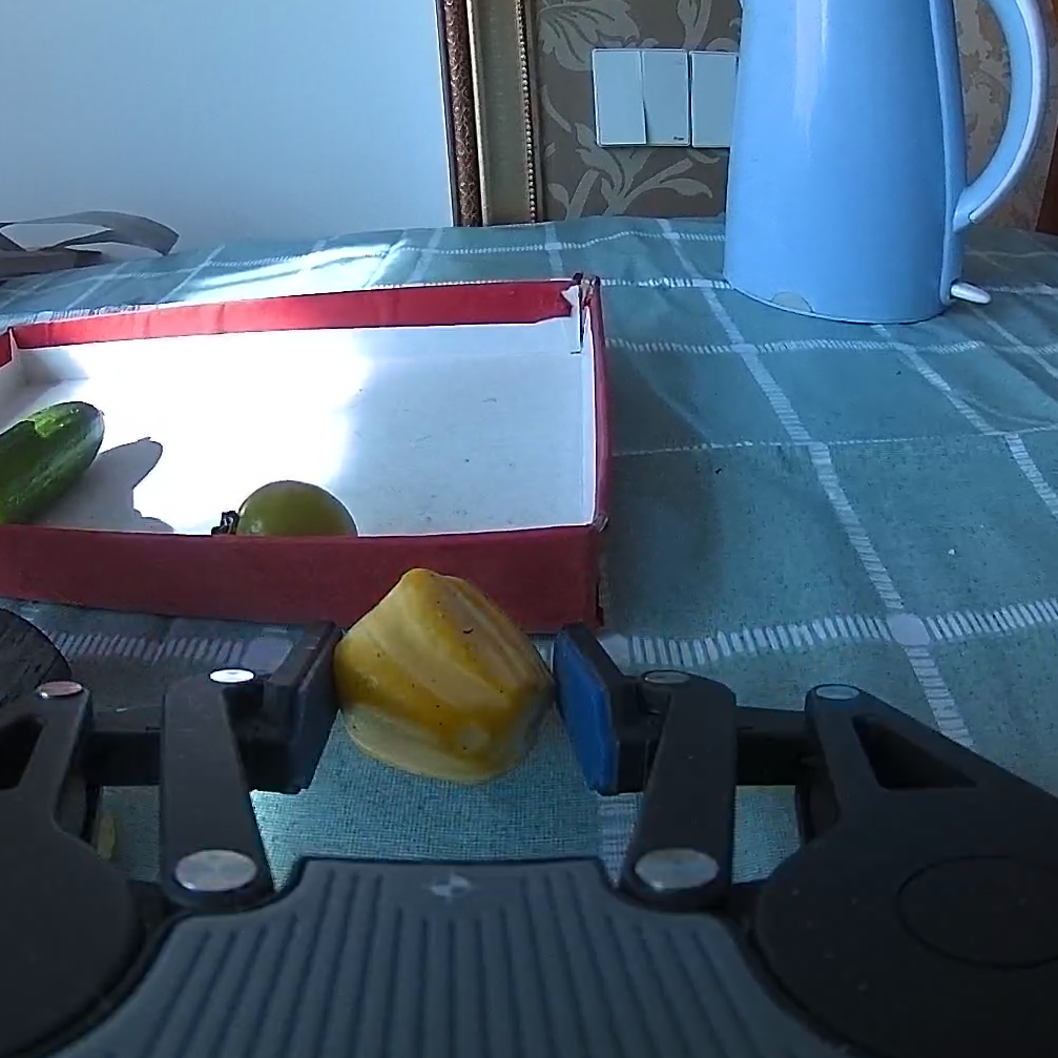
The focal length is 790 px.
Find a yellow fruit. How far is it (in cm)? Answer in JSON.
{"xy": [440, 679], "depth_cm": 12.2}
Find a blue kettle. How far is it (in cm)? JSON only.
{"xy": [849, 219], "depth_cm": 38.0}
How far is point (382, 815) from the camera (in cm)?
15.9
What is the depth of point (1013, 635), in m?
0.179
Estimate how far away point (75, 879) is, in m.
0.051
